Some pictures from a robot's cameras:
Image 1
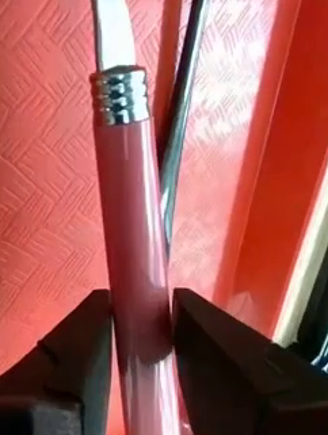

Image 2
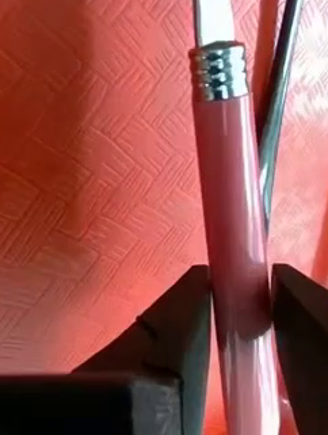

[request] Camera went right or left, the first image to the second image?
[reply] left
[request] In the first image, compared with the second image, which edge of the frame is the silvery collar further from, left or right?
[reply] right
